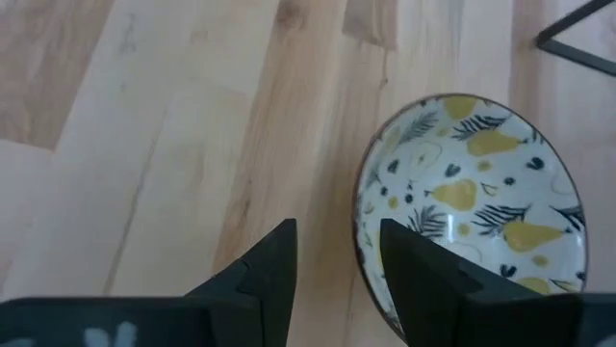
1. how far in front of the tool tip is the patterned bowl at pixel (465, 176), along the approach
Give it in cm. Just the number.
7
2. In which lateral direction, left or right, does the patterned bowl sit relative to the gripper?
right
